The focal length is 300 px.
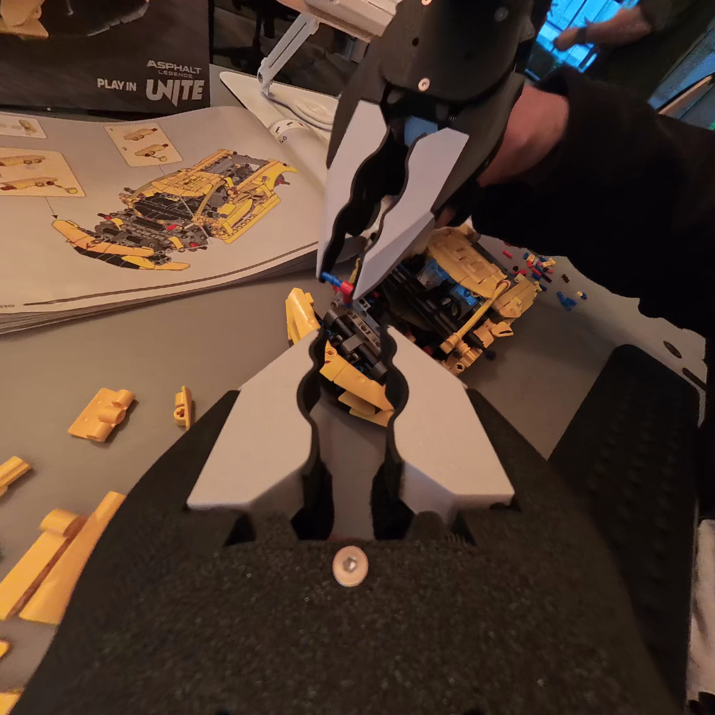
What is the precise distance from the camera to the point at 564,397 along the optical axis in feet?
0.99

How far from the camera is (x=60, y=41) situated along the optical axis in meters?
0.22

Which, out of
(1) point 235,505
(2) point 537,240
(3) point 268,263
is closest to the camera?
(1) point 235,505

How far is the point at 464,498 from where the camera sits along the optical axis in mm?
64

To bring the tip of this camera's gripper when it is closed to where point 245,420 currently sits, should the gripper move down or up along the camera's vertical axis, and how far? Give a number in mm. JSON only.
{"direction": "down", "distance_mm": 32}

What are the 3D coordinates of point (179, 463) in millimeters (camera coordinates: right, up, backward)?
(-42, -25, -71)

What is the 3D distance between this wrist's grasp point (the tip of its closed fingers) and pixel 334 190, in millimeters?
90

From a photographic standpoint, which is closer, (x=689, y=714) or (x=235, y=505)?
(x=235, y=505)

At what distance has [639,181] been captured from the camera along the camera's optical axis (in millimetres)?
224

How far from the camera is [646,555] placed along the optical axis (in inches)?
7.57

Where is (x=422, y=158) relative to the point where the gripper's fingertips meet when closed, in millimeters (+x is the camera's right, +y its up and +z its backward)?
(35, 92, -8)

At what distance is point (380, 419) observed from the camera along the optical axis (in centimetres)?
18.8

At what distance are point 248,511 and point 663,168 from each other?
338mm

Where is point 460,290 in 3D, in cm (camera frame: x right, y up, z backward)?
(8.0, 5.2, -23.1)

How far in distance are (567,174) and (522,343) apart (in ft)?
0.53

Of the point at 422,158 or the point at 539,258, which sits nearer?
the point at 422,158

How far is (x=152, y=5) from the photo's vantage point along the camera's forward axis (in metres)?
0.24

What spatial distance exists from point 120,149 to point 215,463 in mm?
301

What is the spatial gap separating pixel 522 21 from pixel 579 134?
0.328ft

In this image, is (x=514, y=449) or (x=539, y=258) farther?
(x=539, y=258)

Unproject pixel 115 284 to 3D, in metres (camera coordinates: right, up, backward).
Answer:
(-0.141, 0.043, -0.175)

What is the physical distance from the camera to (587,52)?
4105mm

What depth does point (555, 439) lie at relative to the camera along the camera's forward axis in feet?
0.85

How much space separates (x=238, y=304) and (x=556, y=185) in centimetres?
25.2

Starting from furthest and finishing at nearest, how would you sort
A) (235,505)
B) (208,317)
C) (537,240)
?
(537,240)
(208,317)
(235,505)

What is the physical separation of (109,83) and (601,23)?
2.39 meters

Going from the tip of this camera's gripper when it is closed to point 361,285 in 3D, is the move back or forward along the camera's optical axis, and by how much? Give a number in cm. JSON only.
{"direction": "forward", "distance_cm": 2.8}
